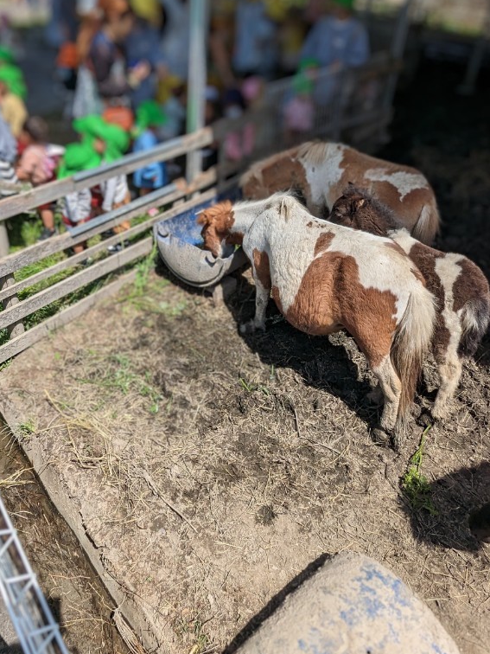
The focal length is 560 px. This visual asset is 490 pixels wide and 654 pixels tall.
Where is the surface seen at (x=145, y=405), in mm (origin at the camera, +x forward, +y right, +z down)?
(3692, -652, 489)

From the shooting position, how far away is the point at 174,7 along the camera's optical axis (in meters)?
7.10

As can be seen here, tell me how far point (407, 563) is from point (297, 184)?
8.88 ft

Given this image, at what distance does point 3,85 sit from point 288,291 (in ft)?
12.7

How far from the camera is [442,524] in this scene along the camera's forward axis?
3.30 meters

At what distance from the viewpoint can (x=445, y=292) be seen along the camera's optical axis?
3376mm

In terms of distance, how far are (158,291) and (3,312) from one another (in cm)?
131

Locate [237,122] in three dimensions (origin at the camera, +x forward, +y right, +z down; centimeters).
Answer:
(516, -7, -198)

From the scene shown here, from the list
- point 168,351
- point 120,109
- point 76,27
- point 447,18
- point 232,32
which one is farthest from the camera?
point 447,18

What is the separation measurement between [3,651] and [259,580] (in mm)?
1258

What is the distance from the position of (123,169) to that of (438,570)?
3285mm

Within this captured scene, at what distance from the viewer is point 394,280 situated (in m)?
3.19

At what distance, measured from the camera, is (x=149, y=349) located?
4046mm

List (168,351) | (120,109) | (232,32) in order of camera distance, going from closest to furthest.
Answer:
1. (168,351)
2. (120,109)
3. (232,32)

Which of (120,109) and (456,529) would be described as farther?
(120,109)

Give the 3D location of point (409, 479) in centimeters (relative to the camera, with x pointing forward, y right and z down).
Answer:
(345, 92, 84)

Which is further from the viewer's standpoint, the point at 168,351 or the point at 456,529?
the point at 168,351

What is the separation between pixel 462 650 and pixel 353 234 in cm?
209

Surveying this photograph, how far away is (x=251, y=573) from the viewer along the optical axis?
302cm

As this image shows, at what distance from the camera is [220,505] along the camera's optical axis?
3260mm

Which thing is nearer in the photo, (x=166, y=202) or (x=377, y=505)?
(x=377, y=505)

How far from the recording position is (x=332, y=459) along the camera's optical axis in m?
3.52

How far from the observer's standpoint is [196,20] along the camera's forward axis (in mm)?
4666
